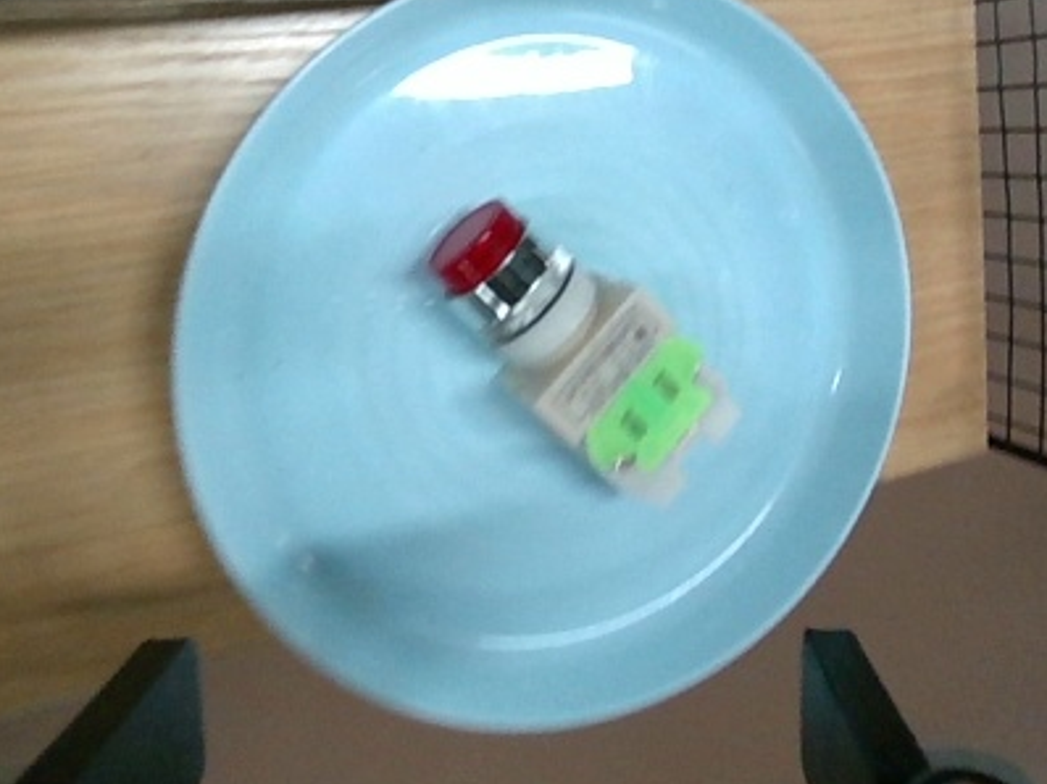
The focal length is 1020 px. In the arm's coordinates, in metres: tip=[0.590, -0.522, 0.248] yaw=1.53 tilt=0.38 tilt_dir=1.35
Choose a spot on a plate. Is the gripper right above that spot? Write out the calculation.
Plate: pixel (330, 495)
Spot straight below the gripper: (395, 480)
Offset right in the image ≈ -0.016 m
Offset up in the image ≈ -0.002 m
Image right, in the arm's axes = (cos(yaw), sin(yaw)) = (cos(1.53), sin(1.53)) = (0.041, 0.999)
Image up, in the arm's axes = (-sin(yaw), cos(yaw)) = (-0.999, 0.041)
Move = offset right · image right + offset up · image up = -0.016 · (0.041, 0.999) + (-0.002) · (-0.999, 0.041) = (0.001, -0.016) m
Target = tip + move = (0.590, -0.522) + (0.001, -0.016) = (0.591, -0.538) m
Distance to move = √(0.001² + (-0.016)²) = 0.016 m
Lined up (within 0.02 m)? 0.016 < 0.02, so yes
